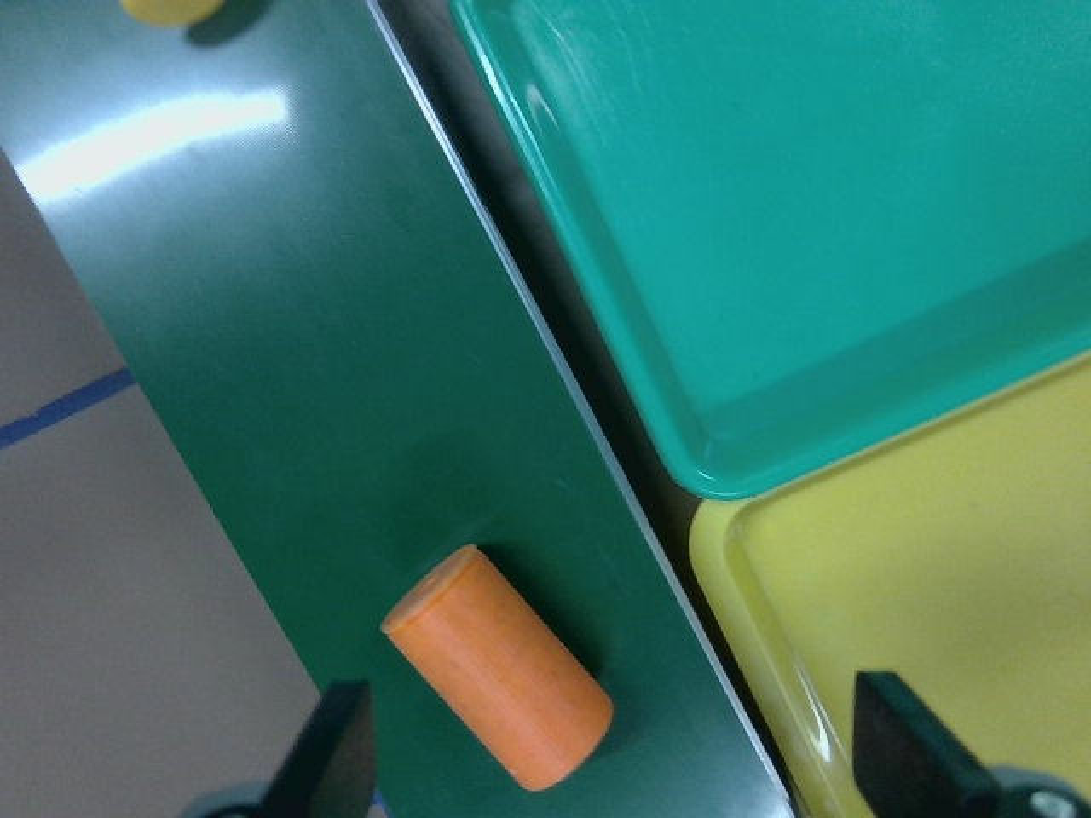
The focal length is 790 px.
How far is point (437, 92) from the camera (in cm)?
34.4
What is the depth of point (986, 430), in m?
0.348
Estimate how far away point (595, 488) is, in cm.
30.0
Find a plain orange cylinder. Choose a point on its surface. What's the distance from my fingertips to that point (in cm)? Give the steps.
Where the fingertips would meet: pixel (608, 699), depth ≈ 16.0 cm
Plain orange cylinder: pixel (464, 626), depth ≈ 27.7 cm
Forward = object depth − fingertip depth = 27.7 − 16.0 = 11.7 cm
Right of the fingertips ≈ -4.3 cm
Down from the fingertips ≈ 1.8 cm
Straight-line distance = √(forward² + right² + down²) = √(11.7² + (-4.3)² + 1.8²) = 12.6 cm
